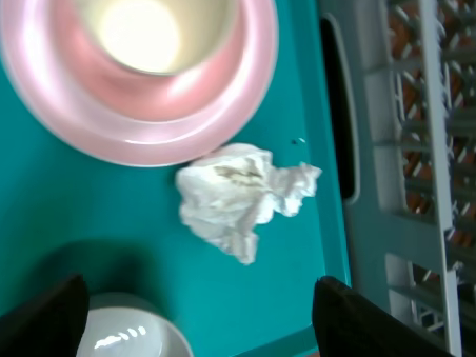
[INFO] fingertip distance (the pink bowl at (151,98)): 17 centimetres
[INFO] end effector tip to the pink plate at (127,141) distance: 16 centimetres
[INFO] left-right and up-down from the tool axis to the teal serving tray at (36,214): 12 centimetres to the left; 7 centimetres down
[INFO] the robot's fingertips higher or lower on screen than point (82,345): higher
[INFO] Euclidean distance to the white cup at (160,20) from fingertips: 21 centimetres
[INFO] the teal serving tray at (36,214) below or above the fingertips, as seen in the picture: above
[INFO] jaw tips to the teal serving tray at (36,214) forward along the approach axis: 13 centimetres
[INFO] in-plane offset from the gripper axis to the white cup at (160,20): 3 centimetres to the left; 6 centimetres up
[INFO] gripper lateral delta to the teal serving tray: 12 centimetres to the left
